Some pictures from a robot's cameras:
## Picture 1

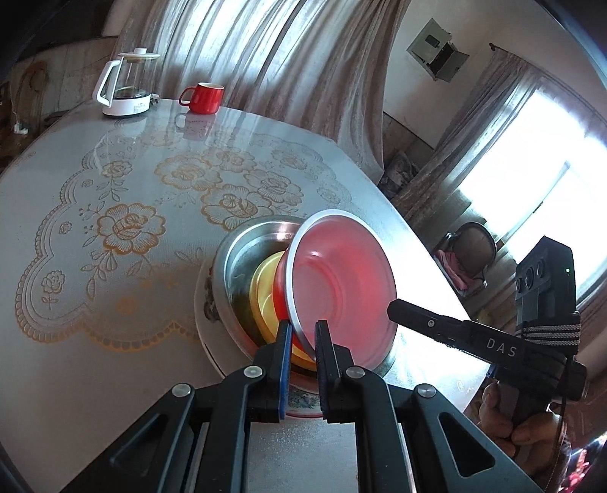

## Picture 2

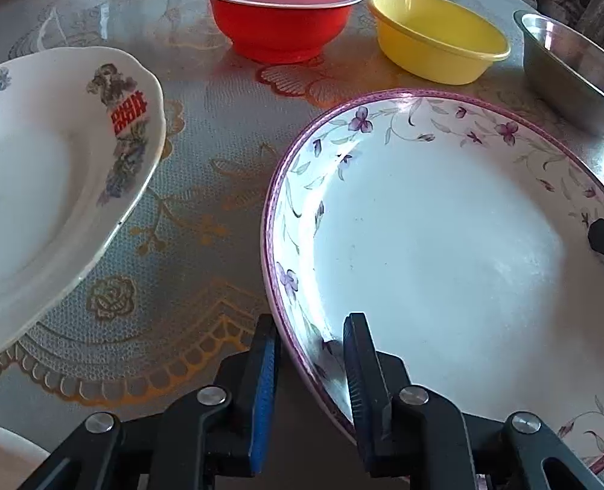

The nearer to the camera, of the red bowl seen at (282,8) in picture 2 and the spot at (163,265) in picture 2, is the spot at (163,265) in picture 2.
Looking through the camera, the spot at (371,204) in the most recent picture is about 0.162 m away.
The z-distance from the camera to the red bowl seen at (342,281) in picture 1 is 0.200 m.
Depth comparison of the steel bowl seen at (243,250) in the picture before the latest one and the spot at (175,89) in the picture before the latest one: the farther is the spot at (175,89) in the picture before the latest one.
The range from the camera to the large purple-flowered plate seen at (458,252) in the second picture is 0.156 m.
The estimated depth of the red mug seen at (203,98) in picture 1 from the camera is 0.465 m.
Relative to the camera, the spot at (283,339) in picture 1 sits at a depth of 0.104 m.
